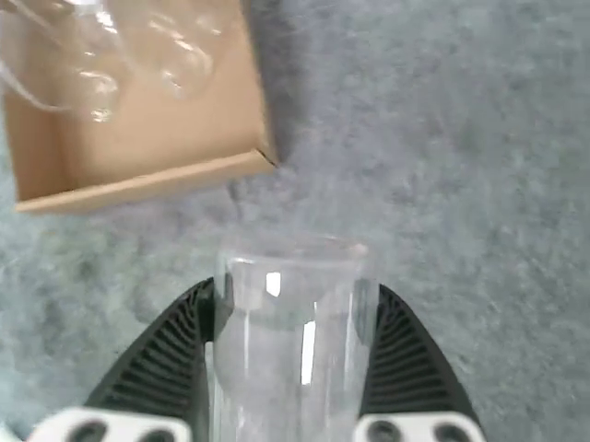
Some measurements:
Tell me the distance from the viewpoint to pixel column 377, row 44. Use mm. Just the number. 278
pixel column 401, row 308 further than 56 millimeters from cam
Answer yes or no. yes
Find the depth of pixel column 129, row 147. Use mm. Just the number. 297
How distant is pixel column 377, row 44 from pixel column 514, row 28 (mm)? Just the number. 87
Pixel column 74, row 17 is how far from the camera (mm)? Just the number. 299
